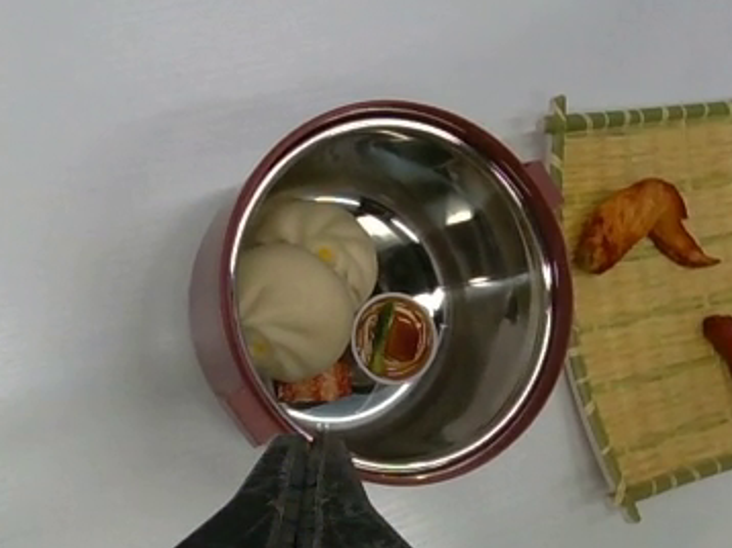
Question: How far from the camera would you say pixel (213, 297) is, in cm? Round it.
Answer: It's about 29 cm away.

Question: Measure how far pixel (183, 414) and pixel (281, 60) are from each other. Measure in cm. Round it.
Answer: ~17 cm

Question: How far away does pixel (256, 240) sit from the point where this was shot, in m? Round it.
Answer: Roughly 0.35 m from the viewpoint.

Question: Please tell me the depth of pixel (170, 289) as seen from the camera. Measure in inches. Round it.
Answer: I'd say 14 in.

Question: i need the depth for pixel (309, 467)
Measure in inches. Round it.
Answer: 5 in or so.

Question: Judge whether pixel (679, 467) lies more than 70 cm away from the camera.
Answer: no

